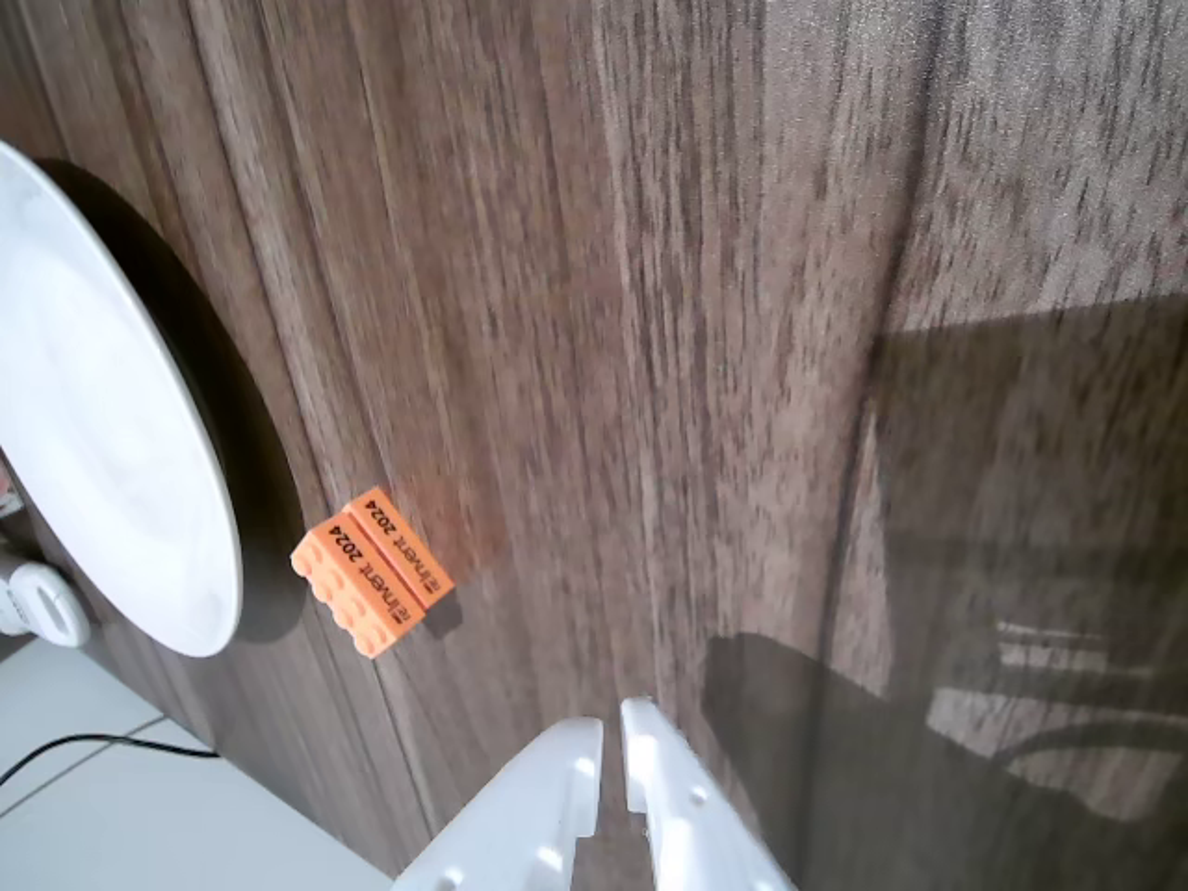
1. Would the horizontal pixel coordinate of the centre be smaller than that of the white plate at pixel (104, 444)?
No.
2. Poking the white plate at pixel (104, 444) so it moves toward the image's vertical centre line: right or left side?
Left.
